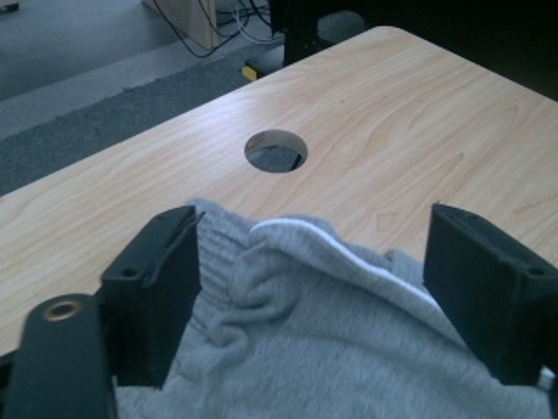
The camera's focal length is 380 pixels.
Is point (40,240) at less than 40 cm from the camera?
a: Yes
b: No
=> a
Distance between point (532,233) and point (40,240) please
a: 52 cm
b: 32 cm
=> b
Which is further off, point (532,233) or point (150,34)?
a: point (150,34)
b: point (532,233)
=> a
